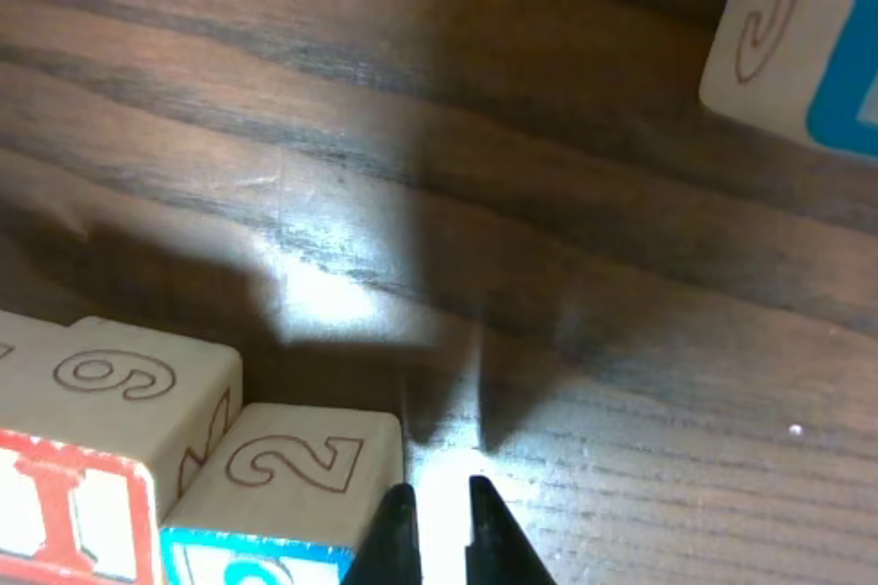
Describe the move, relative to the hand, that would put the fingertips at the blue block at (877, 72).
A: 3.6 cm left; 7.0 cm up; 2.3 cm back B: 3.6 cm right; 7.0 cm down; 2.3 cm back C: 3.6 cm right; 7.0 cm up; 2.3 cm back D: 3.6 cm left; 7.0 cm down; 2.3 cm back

C

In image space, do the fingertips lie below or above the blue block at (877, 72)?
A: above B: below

B

